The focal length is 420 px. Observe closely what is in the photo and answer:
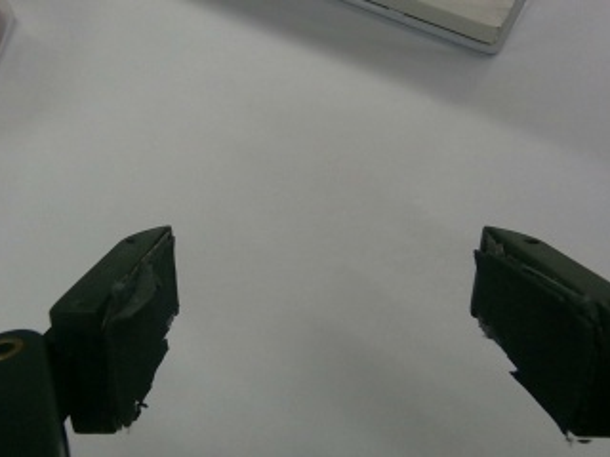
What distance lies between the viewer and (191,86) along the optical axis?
0.217 metres

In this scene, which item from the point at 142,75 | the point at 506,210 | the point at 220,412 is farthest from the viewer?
the point at 142,75

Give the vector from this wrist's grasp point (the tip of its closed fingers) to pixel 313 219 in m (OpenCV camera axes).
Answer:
(-0.001, -0.010, 0.070)

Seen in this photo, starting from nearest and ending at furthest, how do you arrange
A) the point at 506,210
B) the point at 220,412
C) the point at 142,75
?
the point at 220,412, the point at 506,210, the point at 142,75

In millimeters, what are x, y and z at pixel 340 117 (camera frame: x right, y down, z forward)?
(17, -56, 208)

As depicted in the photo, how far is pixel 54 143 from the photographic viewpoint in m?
0.201

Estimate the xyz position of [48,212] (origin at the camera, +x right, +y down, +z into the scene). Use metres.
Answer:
(-0.117, -0.007, 0.183)

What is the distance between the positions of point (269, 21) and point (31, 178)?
154mm

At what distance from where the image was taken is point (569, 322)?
0.231 ft

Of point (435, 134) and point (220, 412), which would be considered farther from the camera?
point (435, 134)

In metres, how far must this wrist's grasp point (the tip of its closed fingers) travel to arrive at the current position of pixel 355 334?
0.061

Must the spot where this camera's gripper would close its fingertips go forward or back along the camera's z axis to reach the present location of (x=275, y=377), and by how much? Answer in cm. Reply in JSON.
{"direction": "forward", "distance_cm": 4.1}

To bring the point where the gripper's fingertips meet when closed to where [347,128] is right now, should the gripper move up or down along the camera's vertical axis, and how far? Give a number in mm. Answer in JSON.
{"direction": "up", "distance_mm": 56}

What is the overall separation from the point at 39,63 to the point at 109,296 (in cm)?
22.5

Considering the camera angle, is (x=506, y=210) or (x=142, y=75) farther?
(x=142, y=75)

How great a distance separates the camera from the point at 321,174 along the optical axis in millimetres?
193

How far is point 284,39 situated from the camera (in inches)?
9.16

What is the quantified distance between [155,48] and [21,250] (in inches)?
5.16

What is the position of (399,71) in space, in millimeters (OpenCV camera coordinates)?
(50, -83, 221)

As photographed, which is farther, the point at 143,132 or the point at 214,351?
the point at 143,132

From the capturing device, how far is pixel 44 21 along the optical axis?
24.4 centimetres

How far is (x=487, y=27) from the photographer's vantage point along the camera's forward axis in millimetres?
216

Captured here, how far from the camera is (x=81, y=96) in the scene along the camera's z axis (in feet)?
0.707

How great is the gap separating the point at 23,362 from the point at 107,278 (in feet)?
0.060

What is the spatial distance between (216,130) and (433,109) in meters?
0.109

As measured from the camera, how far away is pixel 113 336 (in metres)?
0.065

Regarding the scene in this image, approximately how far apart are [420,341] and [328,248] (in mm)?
51
